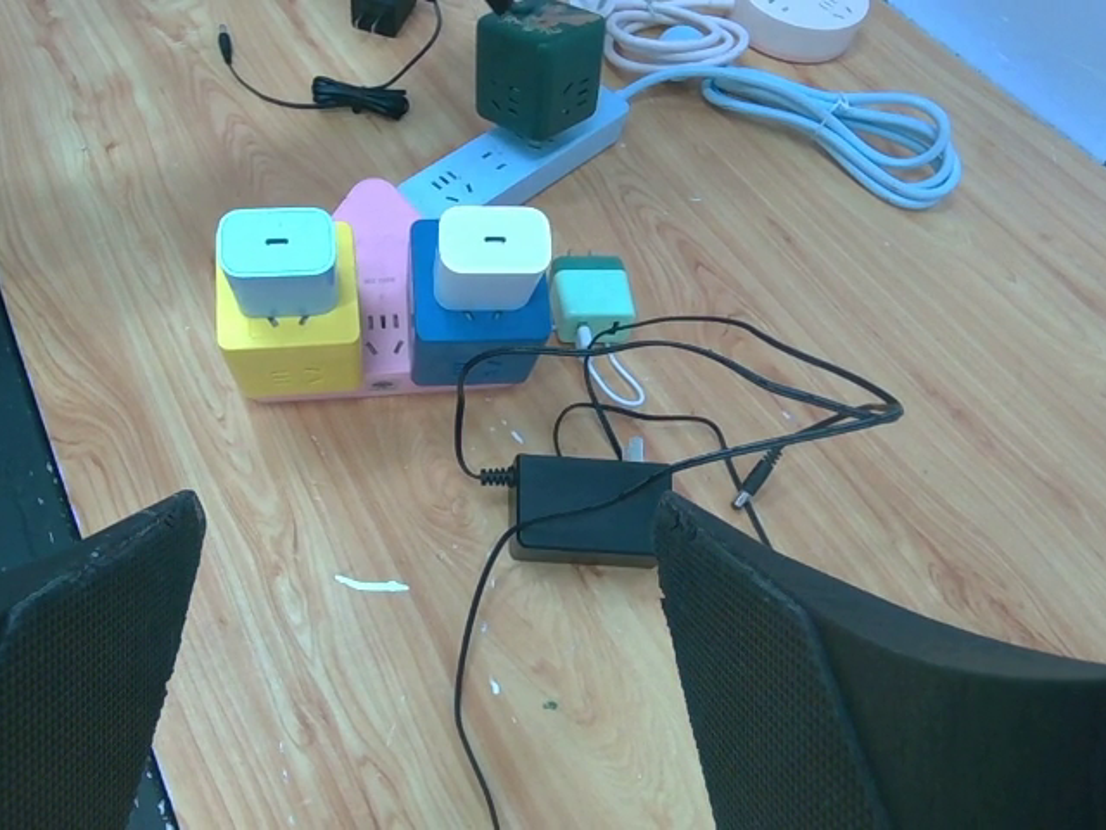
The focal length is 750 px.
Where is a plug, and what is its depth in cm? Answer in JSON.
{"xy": [272, 241], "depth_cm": 27.3}
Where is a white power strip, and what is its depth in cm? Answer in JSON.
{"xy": [502, 168], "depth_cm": 44.9}
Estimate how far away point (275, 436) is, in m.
0.381
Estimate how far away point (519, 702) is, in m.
0.323
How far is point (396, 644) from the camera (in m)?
0.332
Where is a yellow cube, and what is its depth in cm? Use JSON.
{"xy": [292, 355], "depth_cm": 31.4}
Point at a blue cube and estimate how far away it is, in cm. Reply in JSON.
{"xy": [455, 336], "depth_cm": 31.5}
